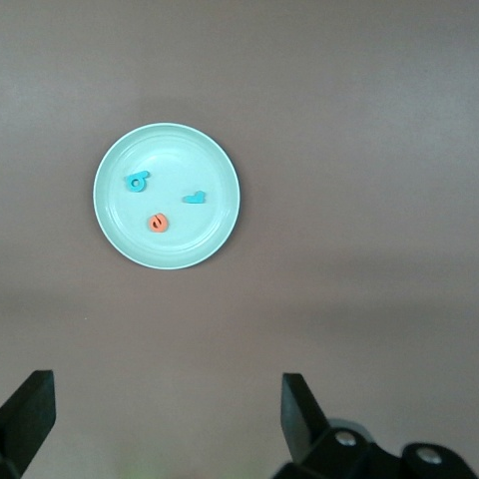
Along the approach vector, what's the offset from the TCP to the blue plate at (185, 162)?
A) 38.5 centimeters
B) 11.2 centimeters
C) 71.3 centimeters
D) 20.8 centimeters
A
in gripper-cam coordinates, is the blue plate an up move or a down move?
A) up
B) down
A
